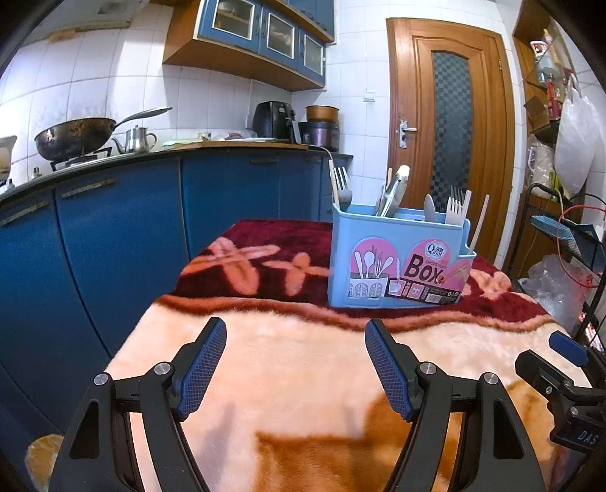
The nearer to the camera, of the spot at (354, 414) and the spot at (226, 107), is the spot at (354, 414).
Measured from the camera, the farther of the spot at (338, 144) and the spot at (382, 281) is the spot at (338, 144).
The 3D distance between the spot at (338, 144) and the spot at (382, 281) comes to one hundred forty-six centimetres.
